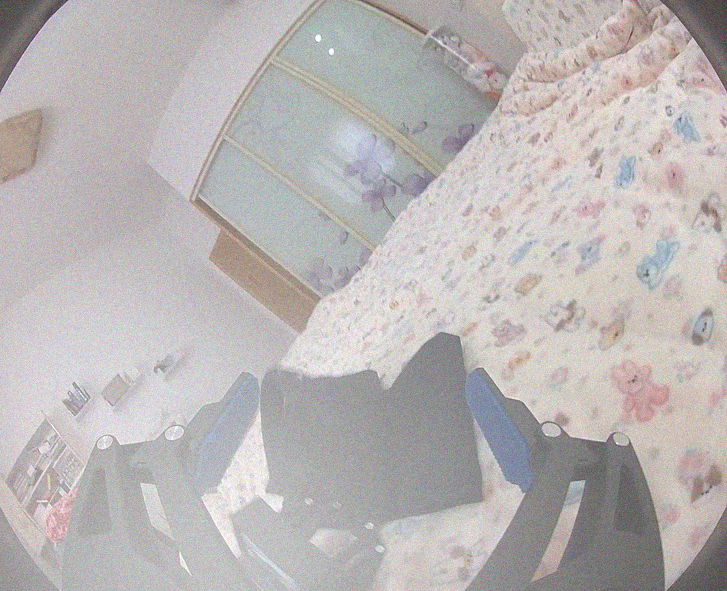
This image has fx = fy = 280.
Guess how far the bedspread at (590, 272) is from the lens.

0.188m

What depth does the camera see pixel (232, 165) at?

2.210m

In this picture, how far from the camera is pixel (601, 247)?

0.187m

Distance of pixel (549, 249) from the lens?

0.266m

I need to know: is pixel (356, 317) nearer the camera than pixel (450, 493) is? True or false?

false

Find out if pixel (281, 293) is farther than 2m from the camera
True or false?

true

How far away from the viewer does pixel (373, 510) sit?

0.197m

